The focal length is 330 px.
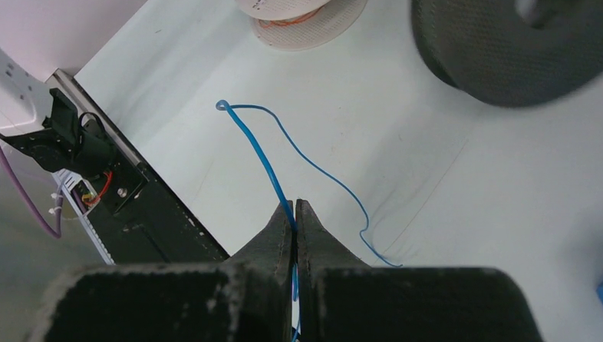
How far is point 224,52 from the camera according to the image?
0.543 metres

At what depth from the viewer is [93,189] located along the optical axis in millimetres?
516

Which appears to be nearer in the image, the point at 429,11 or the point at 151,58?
the point at 429,11

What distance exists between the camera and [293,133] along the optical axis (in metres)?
0.445

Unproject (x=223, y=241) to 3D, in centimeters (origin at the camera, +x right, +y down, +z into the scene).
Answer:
(-9.9, 9.0, 42.0)

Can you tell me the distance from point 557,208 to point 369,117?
0.216 metres

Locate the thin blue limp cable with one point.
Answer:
(257, 147)

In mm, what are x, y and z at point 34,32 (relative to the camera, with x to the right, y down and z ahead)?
(-515, -267, 620)

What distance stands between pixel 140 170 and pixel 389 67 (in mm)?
394

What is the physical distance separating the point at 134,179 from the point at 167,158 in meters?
0.057

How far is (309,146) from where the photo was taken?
431 millimetres

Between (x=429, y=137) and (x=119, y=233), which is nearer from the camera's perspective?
(x=429, y=137)

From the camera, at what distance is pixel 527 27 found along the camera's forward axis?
28.5cm

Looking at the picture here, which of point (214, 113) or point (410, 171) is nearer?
point (410, 171)

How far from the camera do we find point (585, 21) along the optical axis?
0.282 m

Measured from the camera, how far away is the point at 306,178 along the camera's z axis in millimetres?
416

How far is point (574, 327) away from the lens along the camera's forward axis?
0.942 ft

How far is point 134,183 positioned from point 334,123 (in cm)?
30.9
